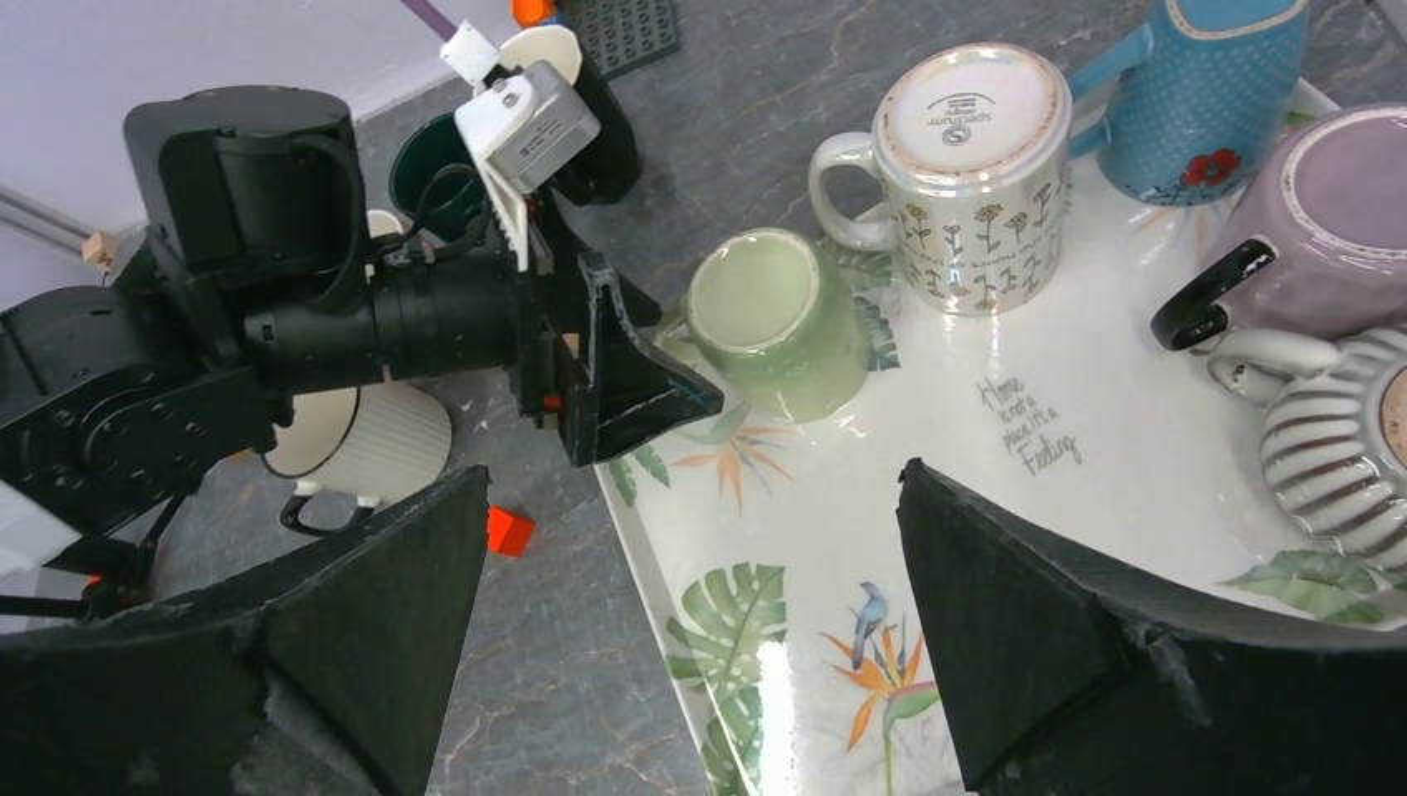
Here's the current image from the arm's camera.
### Wedging a spacer between the handle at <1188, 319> and the green mug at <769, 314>, should it be placed just left or right of the handle in the image?
Left

### If this photo were turned upside down, would the green mug show up to the left or right of the handle?
Right

### If each half of the frame held a separate inventory, which half's inventory, left or right, would be missing the leaf-print tray at <1037, 398>?
Left

